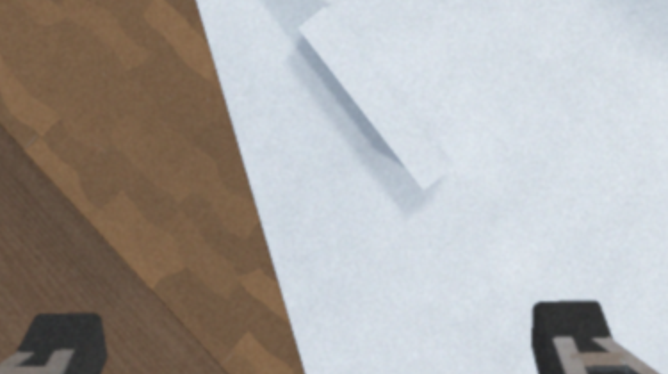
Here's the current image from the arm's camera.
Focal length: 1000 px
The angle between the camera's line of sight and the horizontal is 74 deg.
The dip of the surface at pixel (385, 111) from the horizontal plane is 0 deg.
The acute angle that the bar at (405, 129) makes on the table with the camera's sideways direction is 51 deg.
